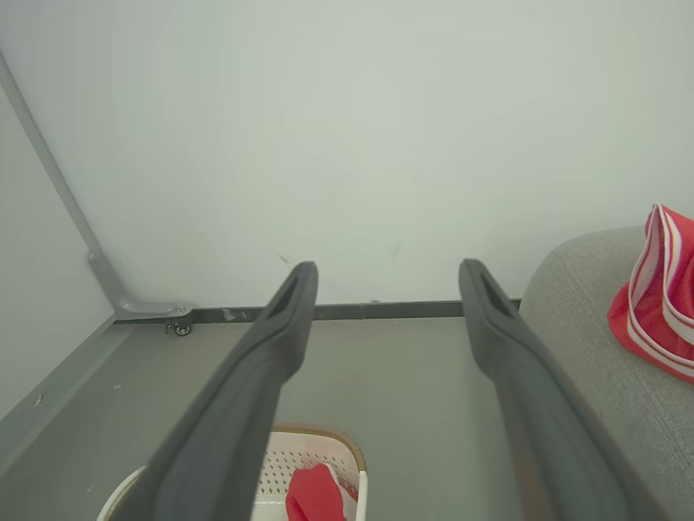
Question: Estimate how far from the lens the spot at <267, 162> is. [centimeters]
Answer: 77.1cm.

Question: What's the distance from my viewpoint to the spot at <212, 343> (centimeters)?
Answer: 94.1cm.

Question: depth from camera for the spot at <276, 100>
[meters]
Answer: 0.706m.

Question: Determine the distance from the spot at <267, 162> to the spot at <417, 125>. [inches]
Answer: 12.3in.

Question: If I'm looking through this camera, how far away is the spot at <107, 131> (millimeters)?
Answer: 817mm.

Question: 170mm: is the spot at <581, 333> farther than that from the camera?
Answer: Yes.

